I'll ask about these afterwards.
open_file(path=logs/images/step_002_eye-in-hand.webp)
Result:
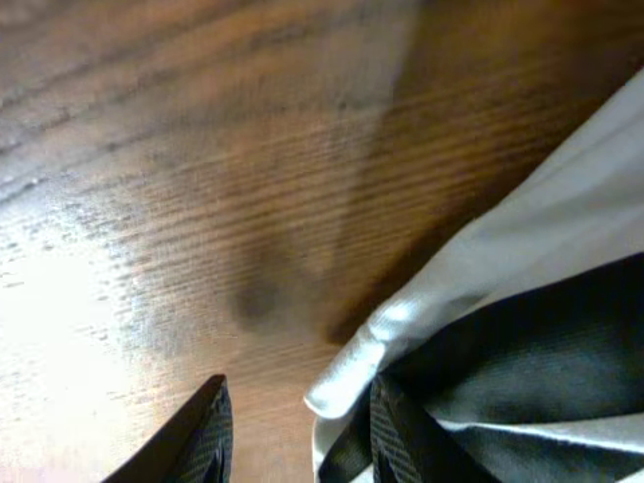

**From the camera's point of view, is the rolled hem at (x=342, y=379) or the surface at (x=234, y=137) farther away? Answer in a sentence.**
Of the pair the surface at (x=234, y=137) and the rolled hem at (x=342, y=379), the one farther out is the rolled hem at (x=342, y=379).

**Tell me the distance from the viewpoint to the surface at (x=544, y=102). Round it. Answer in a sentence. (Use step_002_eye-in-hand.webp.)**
The distance from the camera to the surface at (x=544, y=102) comes out to 7cm.

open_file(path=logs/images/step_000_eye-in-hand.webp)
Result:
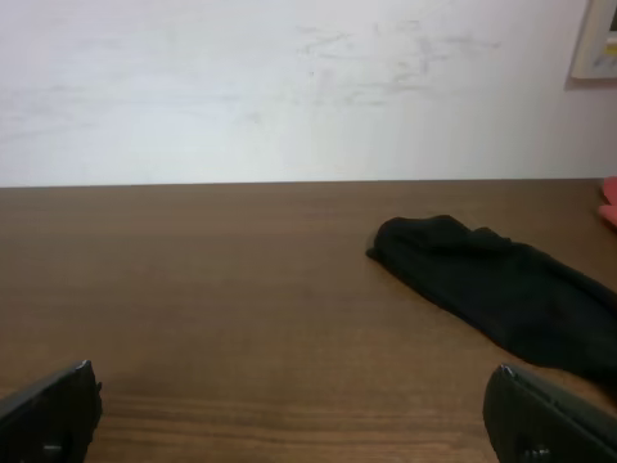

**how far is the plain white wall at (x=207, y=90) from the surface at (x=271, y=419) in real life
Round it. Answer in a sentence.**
The distance of the surface at (x=271, y=419) from the plain white wall at (x=207, y=90) is about 45cm.

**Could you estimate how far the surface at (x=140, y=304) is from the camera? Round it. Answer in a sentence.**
The camera is separated from the surface at (x=140, y=304) by 39cm.

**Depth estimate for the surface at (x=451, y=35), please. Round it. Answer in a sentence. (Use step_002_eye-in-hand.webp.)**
The photo places the surface at (x=451, y=35) at a depth of 6cm.

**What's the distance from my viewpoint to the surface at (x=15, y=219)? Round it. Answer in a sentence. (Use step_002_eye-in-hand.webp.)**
The z-distance from the camera to the surface at (x=15, y=219) is 7cm.

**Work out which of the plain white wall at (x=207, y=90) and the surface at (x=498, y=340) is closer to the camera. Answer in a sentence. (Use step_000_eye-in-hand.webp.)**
Of the plain white wall at (x=207, y=90) and the surface at (x=498, y=340), the camera is closer to the surface at (x=498, y=340).

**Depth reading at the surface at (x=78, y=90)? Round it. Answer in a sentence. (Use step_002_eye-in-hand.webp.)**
In camera coordinates, the surface at (x=78, y=90) has a depth of 6cm.

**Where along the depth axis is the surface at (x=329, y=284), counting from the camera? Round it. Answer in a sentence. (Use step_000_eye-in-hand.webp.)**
Measured from the camera, the surface at (x=329, y=284) is 41cm away.

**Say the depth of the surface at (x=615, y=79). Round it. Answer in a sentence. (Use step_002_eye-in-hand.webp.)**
The z-distance from the camera to the surface at (x=615, y=79) is 7cm.

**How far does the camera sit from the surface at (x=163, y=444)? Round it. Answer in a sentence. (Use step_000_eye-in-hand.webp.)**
Seen from the camera, the surface at (x=163, y=444) lies at a depth of 26cm.

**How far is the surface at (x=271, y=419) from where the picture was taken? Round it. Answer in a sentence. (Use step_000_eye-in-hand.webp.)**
The camera is separated from the surface at (x=271, y=419) by 28cm.

